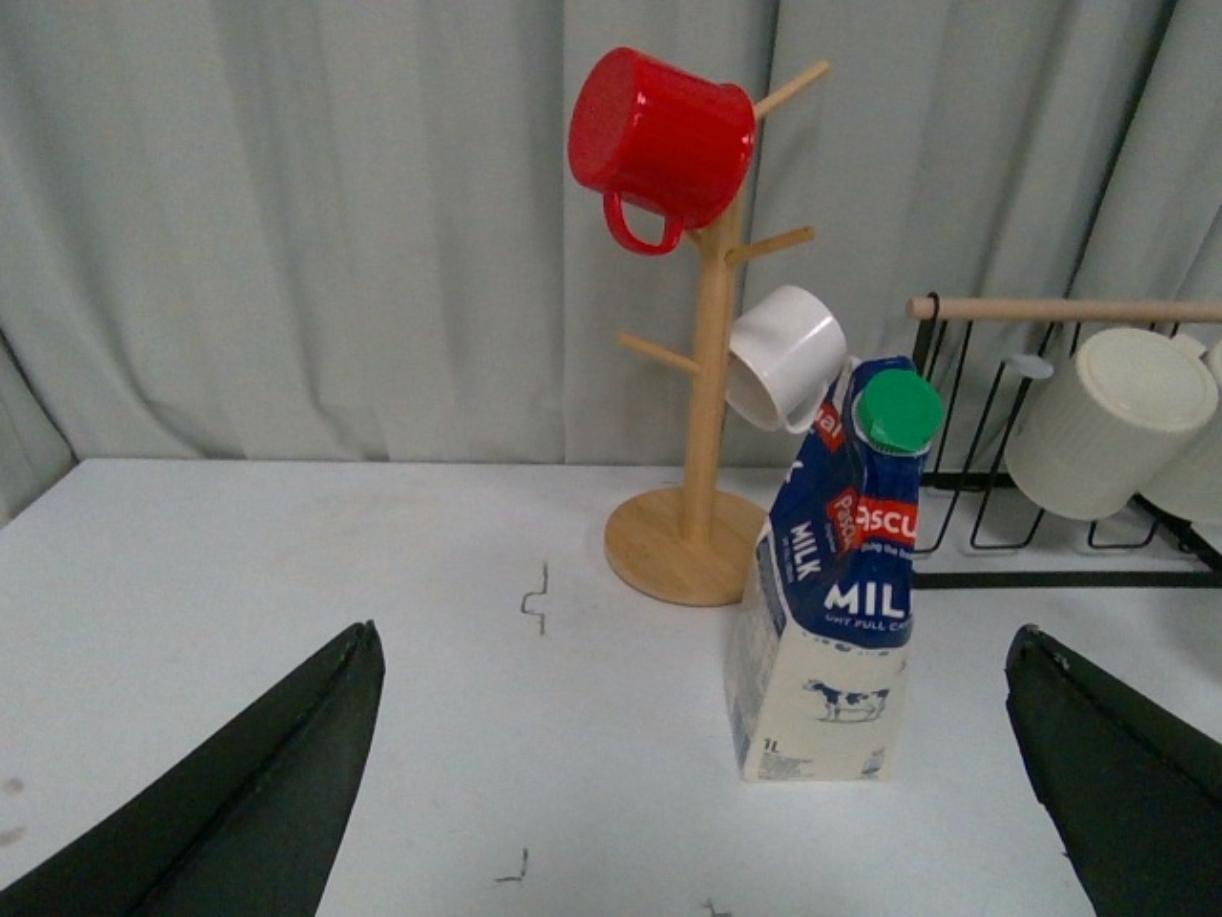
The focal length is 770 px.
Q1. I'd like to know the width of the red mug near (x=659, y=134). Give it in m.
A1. 0.088m, roughly.

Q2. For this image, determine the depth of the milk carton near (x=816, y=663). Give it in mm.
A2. I'd estimate 314mm.

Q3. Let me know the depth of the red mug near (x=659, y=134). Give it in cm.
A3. Depth: 34.0cm.

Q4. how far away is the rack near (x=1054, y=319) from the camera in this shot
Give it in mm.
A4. 481mm or so.

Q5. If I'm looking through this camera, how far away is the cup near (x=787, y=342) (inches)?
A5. The depth is 18.1in.

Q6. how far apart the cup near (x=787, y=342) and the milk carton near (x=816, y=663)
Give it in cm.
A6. About 21.4cm, straight-line.

